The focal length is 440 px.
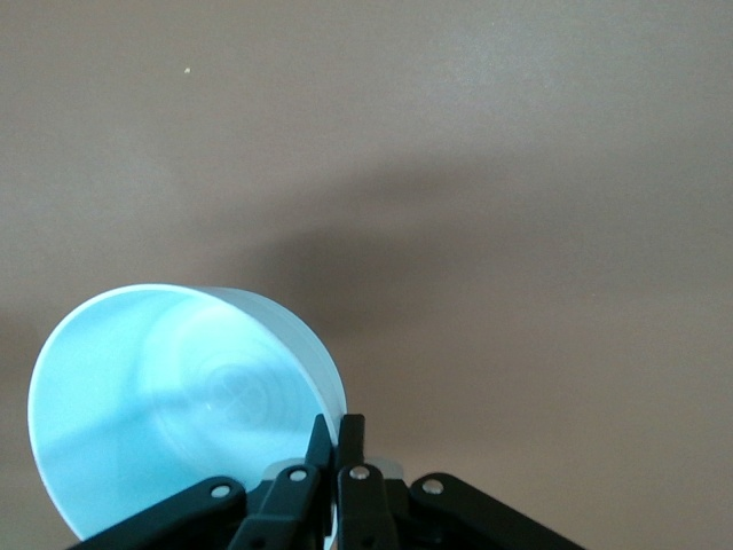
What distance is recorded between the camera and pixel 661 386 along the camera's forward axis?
39.4 cm

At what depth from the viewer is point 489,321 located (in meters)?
0.402

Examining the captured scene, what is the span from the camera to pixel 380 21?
1.116 feet

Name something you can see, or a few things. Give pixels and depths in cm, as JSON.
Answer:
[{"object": "blue bowl", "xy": [172, 401], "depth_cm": 18.4}]

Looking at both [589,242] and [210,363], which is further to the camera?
[589,242]

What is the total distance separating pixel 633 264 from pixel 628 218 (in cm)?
4.0

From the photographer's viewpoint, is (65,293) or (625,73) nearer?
(625,73)

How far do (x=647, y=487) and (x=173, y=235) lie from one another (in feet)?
1.715

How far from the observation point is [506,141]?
35.2 centimetres

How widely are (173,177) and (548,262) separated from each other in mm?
345

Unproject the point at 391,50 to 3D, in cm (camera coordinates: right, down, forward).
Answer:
(1.7, -17.7, 34.6)

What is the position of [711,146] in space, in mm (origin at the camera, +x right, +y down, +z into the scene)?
(256, -98, 328)

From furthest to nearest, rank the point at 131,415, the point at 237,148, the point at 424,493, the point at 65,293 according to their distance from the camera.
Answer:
1. the point at 65,293
2. the point at 237,148
3. the point at 131,415
4. the point at 424,493

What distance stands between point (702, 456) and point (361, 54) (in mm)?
470

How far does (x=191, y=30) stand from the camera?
0.366 meters

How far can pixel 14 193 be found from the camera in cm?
44.4

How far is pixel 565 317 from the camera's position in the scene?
0.389 metres

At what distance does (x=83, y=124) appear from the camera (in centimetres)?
40.9
